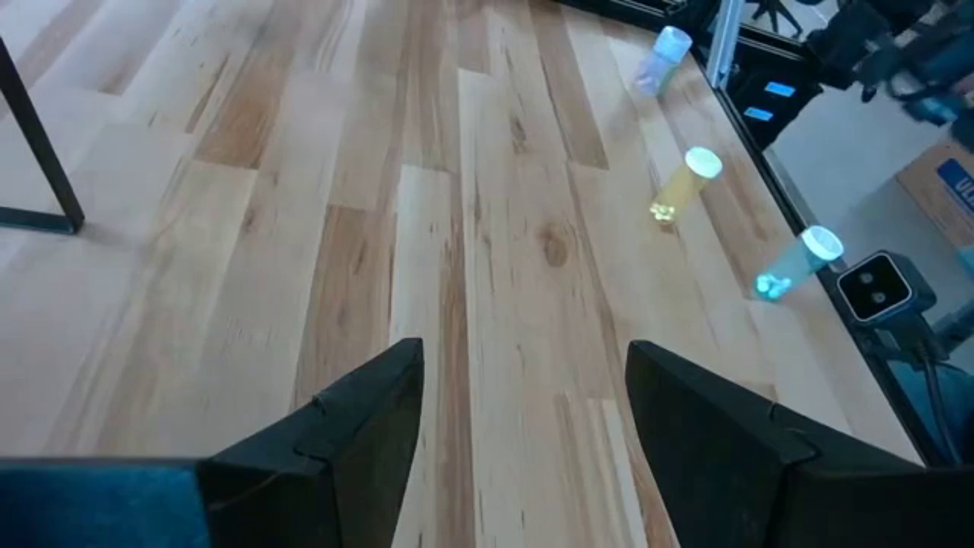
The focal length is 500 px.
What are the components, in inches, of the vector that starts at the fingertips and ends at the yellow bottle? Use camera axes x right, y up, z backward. 5.6, 3.8, -9.8
